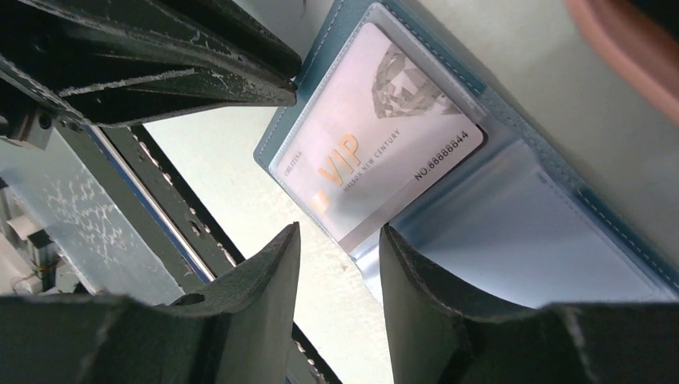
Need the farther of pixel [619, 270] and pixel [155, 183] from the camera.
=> pixel [155, 183]
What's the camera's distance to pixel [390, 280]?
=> 11.2 centimetres
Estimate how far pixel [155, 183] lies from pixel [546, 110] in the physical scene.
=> 27.1 centimetres
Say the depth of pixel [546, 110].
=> 10.4 centimetres
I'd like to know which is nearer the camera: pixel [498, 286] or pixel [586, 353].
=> pixel [586, 353]
